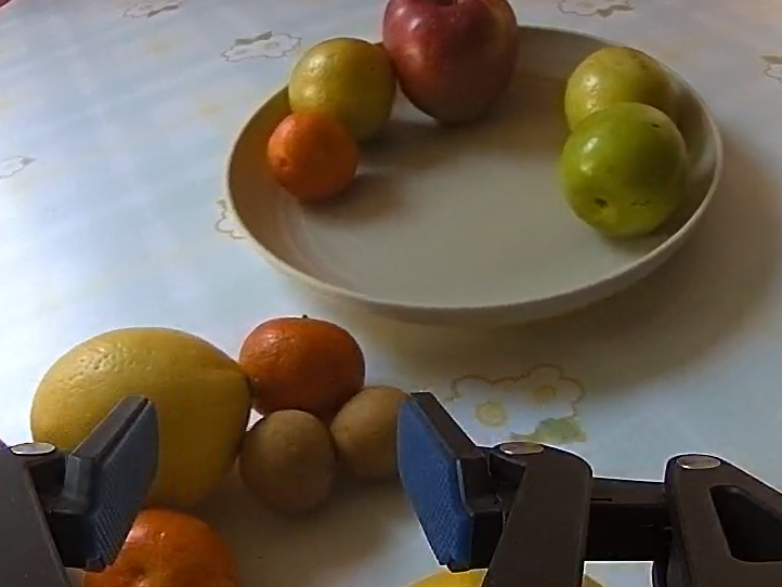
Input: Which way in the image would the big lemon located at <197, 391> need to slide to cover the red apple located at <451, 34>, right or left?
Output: Right.
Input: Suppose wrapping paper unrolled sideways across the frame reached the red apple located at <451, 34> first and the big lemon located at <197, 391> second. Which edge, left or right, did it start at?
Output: Right.
